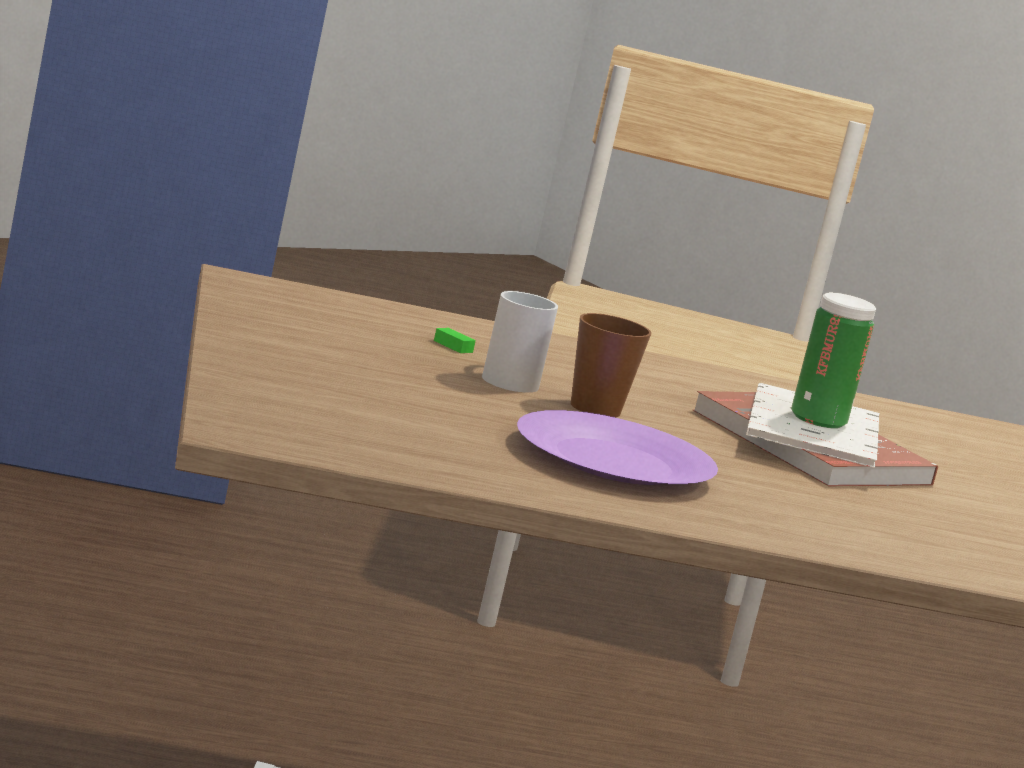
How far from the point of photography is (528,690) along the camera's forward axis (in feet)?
12.860

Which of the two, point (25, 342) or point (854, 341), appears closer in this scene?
point (854, 341)

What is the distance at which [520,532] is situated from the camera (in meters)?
2.746

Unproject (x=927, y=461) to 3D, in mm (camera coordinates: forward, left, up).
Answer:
(3163, -482, -90)

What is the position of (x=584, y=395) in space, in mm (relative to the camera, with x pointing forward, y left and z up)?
(3122, -83, -13)

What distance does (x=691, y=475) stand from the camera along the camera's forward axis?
2.935 metres

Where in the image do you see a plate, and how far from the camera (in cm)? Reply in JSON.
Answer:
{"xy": [617, 448], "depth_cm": 300.1}

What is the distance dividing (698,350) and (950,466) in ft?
3.058

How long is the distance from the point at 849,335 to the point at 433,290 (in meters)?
3.041

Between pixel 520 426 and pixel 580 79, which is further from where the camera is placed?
pixel 580 79

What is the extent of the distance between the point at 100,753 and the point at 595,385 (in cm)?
81.2

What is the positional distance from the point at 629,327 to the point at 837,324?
24.0 centimetres

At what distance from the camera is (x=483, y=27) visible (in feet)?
20.824

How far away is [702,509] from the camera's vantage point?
2.866 m

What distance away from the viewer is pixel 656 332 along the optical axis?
4.201 metres

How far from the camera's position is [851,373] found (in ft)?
10.334

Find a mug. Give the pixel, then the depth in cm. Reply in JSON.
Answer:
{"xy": [519, 341], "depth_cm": 313.3}

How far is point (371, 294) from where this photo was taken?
5954mm

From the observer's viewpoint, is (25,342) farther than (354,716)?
Yes
